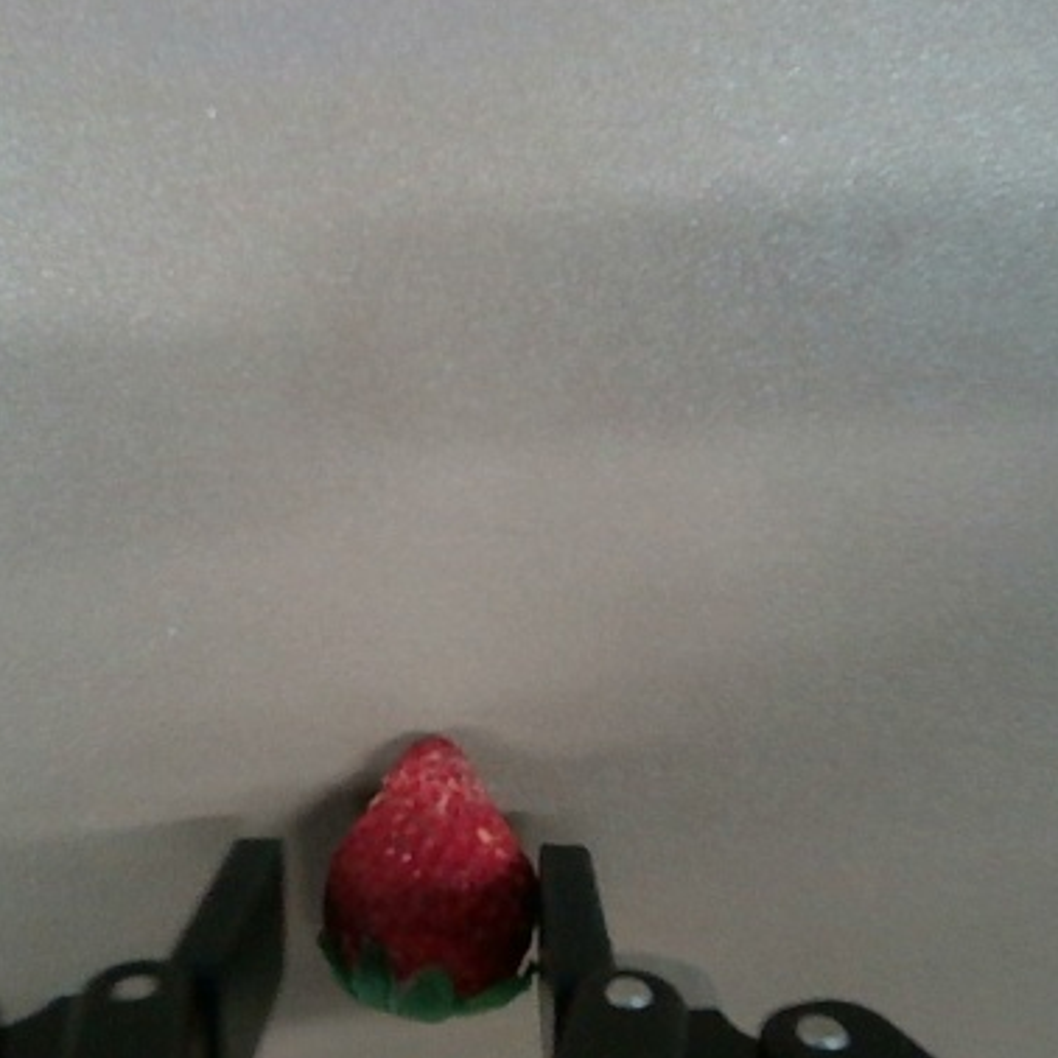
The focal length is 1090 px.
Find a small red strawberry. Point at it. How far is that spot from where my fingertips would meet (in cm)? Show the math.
Where the fingertips would meet: pixel (405, 945), depth ≈ 16.4 cm
Small red strawberry: pixel (429, 902), depth ≈ 14.0 cm
Ahead = object depth - fingertip depth = 14.0 - 16.4 = -2.4 cm
Right of the fingertips ≈ 0.5 cm
Down from the fingertips ≈ -1.5 cm
Total distance = √(ahead² + right² + down²) = √((-2.4)² + 0.5² + (-1.5)²) = 2.9 cm
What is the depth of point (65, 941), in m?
0.16
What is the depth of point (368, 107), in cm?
13.9
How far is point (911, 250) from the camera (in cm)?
15.0
